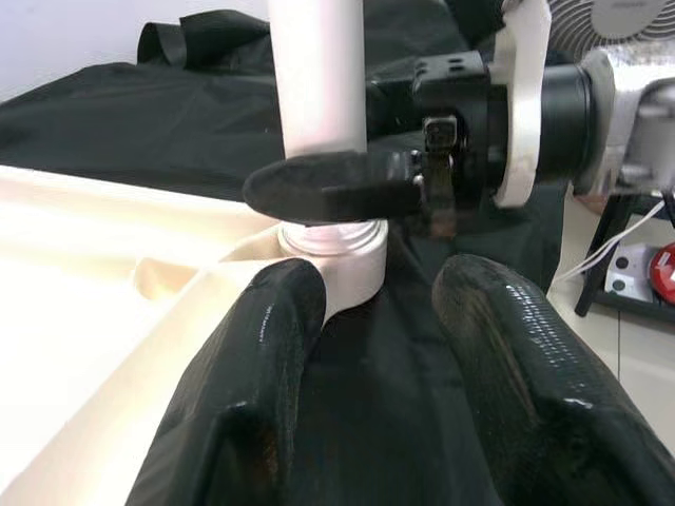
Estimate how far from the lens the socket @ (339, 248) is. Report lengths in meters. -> I'd estimate 0.190 meters.
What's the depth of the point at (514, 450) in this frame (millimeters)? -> The depth is 61 millimeters.
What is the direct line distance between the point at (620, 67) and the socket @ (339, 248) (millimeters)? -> About 122 millimeters apart.
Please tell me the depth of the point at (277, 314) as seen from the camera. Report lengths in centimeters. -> I'd estimate 7.1 centimeters.
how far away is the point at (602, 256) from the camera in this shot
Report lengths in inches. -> 34.7 inches, roughly.
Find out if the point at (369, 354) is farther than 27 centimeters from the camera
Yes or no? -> no
